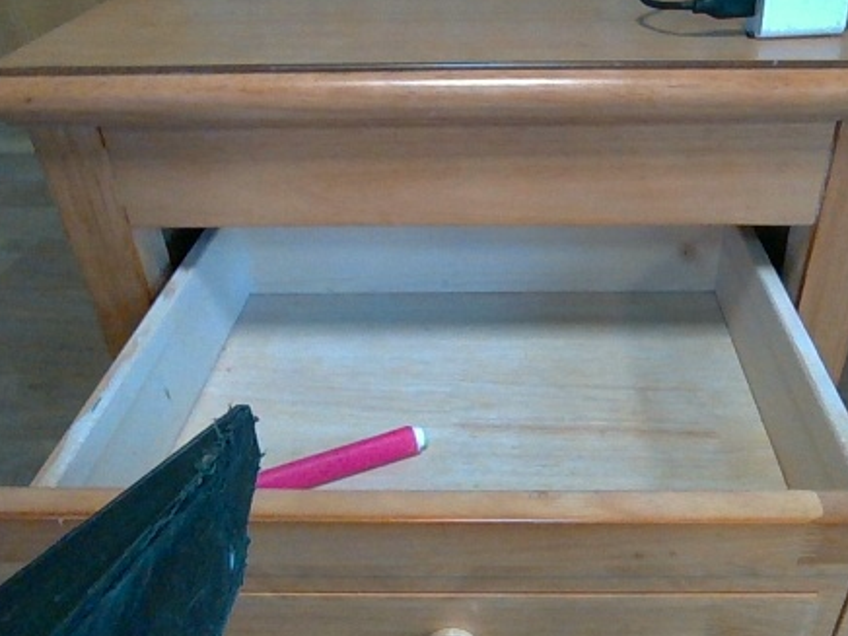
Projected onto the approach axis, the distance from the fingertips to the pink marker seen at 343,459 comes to 22 cm.
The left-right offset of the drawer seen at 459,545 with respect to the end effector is 2 cm to the left.
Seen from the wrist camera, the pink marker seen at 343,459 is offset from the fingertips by 9 cm to the left.
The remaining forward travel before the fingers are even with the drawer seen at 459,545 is 11 cm.
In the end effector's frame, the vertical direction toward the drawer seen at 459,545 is down.
